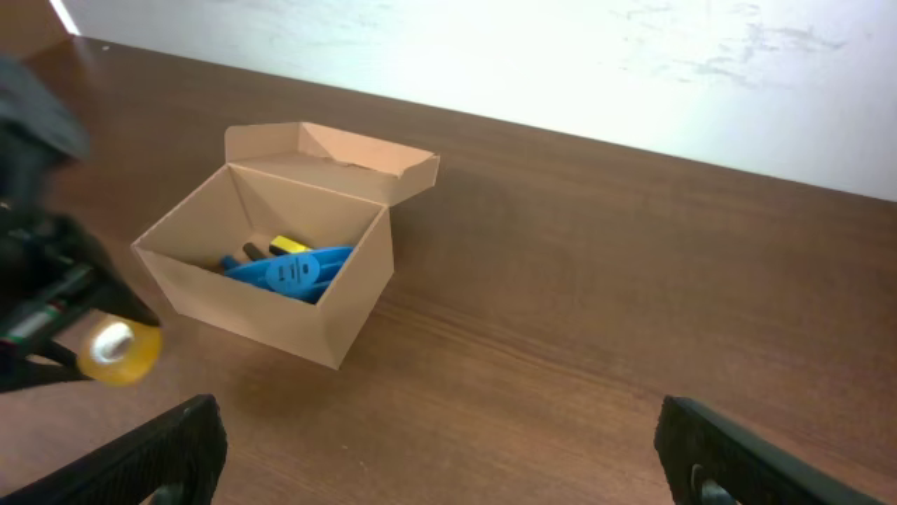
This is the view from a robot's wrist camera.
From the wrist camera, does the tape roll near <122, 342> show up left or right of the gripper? left
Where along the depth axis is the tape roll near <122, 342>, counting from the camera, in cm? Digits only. 33.6
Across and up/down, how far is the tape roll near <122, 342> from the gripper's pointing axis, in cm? 24.2 left, 13.1 down
